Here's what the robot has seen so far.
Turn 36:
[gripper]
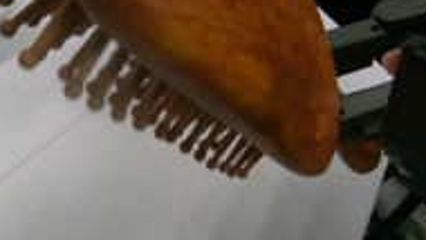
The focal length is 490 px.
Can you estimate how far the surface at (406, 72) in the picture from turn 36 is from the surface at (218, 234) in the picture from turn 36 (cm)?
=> Roughly 23.6 centimetres.
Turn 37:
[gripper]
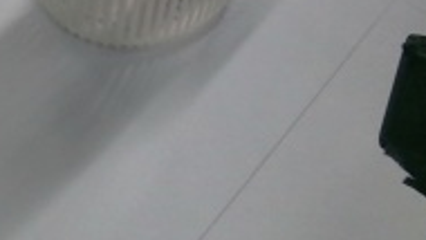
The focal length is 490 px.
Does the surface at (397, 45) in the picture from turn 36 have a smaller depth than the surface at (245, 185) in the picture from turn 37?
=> Yes.
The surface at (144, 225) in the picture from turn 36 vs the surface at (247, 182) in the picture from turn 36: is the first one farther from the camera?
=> No.
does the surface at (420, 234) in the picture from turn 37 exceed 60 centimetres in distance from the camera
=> No.
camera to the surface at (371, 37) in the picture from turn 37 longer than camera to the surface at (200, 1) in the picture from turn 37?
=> Yes.
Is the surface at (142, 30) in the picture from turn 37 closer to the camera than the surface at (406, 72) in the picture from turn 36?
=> No.
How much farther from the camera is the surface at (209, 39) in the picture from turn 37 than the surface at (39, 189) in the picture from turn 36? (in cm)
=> 4.5 centimetres.
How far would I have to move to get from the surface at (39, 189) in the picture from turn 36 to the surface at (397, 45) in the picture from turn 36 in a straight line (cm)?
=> Roughly 17.9 centimetres.
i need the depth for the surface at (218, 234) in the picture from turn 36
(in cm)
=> Roughly 31.0 centimetres.
